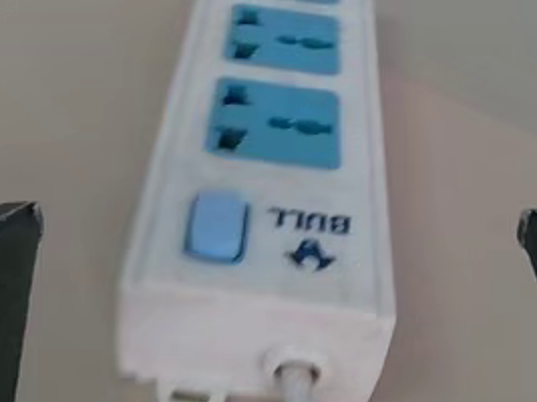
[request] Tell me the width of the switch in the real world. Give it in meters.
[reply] Somewhere near 0.013m.
